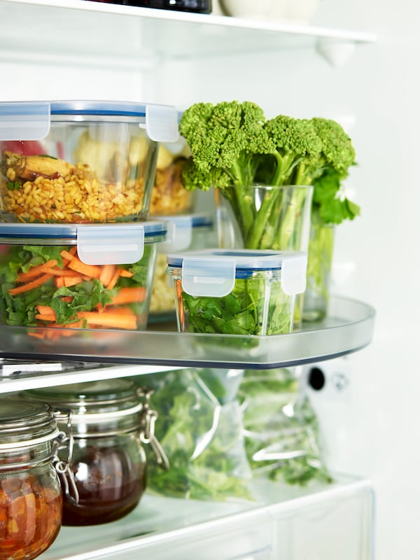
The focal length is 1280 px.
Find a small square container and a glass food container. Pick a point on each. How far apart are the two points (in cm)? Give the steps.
Small square container: at (237, 290), depth: about 112.8 cm
Glass food container: at (102, 447), depth: about 120.2 cm
Gap across the image: about 19.4 cm
Depth gap = 120.2 - 112.8 = 7.4 cm
Straight-line distance = sqrt(gap across the image^2 + depth gap^2) = sqrt(19.4^2 + 7.4^2) = 20.8 cm
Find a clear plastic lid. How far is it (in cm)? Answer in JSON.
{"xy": [236, 267], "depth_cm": 112.1}
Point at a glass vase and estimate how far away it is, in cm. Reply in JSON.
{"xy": [265, 221], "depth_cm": 121.3}
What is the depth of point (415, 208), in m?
1.254
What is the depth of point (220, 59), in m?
1.410
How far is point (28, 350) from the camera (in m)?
1.132
